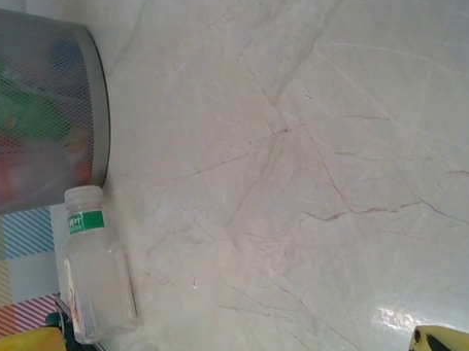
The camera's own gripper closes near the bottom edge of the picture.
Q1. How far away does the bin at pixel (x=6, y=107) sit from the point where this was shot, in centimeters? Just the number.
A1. 36.1

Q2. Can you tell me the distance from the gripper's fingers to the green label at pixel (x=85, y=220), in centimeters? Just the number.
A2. 36.7

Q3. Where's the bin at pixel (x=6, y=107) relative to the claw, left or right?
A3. left

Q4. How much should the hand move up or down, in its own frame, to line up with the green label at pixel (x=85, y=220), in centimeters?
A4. down by 13.9

